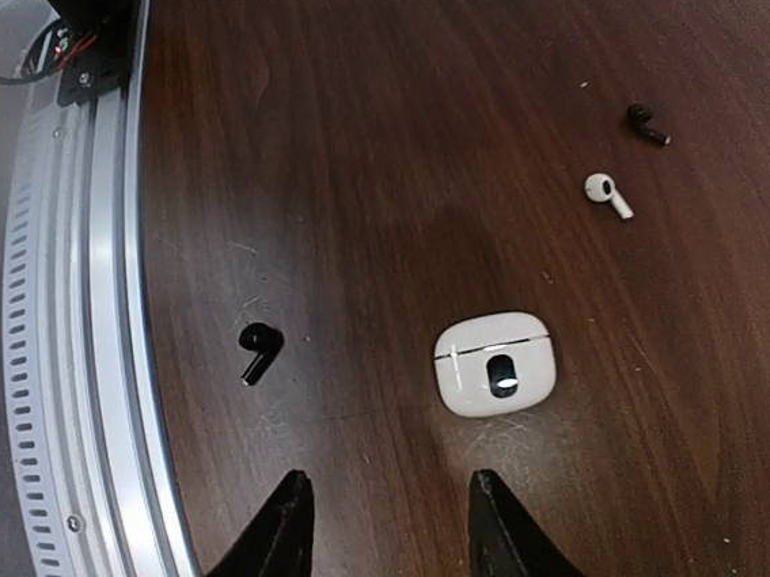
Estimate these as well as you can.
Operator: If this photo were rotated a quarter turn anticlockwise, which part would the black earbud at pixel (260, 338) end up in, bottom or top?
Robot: bottom
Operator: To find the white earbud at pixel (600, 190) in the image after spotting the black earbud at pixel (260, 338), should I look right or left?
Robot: right
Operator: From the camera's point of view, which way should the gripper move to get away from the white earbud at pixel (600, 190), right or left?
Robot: left
